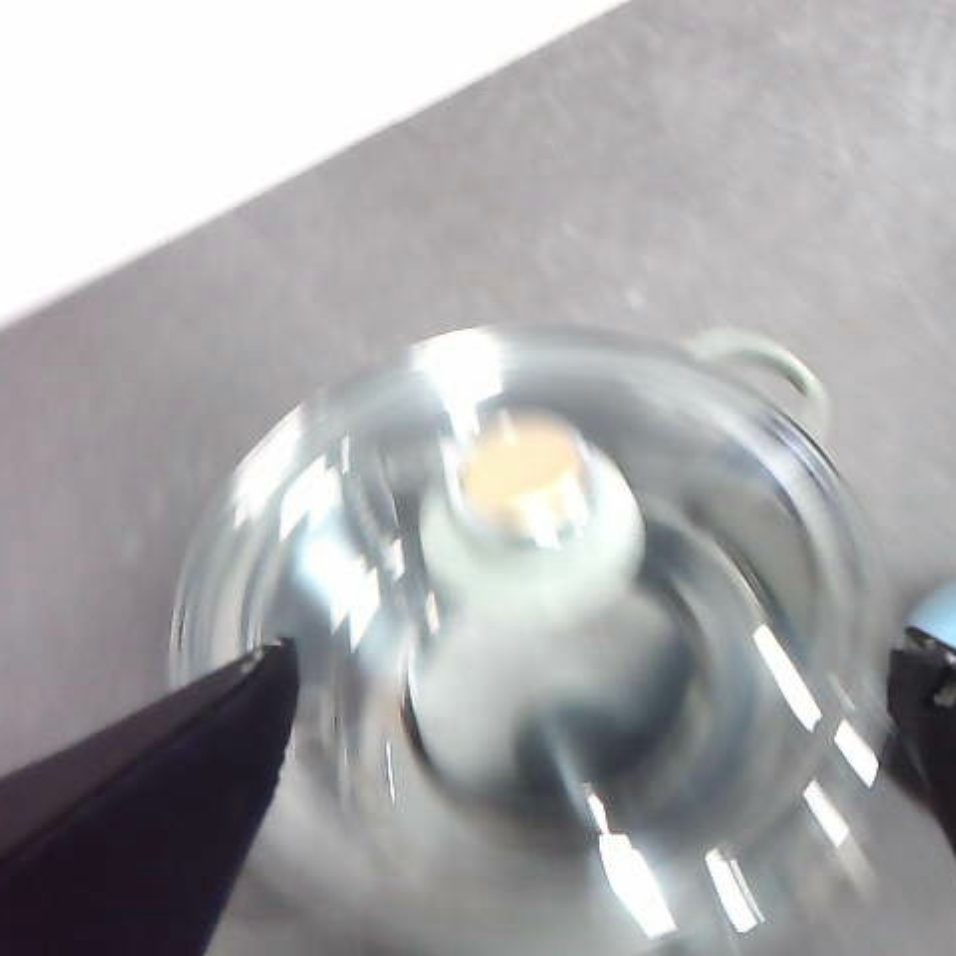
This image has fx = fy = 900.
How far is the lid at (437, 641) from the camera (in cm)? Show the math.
Physical size ≈ 23.7 cm
Opposite edges: (174, 641), (863, 641)
Size in pixels = 863 - 174 = 689 px
Distance = focal length · physical size / size in pixels = 900 · 23.7 / 689 = 31.0 cm
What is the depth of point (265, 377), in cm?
56.2
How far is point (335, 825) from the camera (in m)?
0.279
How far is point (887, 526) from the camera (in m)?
0.486
